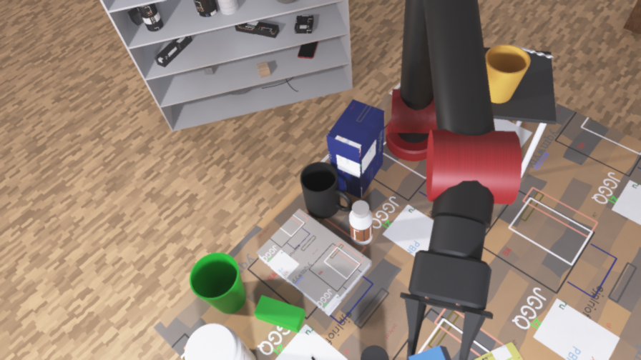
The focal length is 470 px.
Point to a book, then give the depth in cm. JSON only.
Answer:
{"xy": [314, 261], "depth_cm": 87.6}

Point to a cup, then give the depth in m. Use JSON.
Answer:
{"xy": [218, 281], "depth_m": 0.867}

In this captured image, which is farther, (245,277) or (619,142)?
(619,142)

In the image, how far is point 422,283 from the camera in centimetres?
52.8

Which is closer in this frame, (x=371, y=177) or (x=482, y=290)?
(x=482, y=290)

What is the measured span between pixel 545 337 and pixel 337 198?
17.00 inches

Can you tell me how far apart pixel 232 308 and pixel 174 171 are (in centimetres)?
139.2

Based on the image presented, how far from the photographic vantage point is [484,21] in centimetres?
247.2

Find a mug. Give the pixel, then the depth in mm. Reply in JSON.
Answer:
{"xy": [322, 181], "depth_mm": 963}

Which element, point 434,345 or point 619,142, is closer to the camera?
point 434,345

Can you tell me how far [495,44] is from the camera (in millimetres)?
2367

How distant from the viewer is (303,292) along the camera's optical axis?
33.74 inches

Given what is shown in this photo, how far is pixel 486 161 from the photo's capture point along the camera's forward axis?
0.533 m

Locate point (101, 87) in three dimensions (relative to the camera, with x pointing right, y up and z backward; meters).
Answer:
(-1.136, 0.482, -2.456)

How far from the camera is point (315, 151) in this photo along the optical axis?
209.6 centimetres

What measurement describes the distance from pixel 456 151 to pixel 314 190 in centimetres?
47.6

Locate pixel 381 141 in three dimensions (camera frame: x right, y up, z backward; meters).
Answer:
(0.121, 0.076, -0.938)

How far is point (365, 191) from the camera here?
979mm

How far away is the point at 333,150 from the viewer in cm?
87.9

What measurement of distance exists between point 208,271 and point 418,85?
20.06 inches
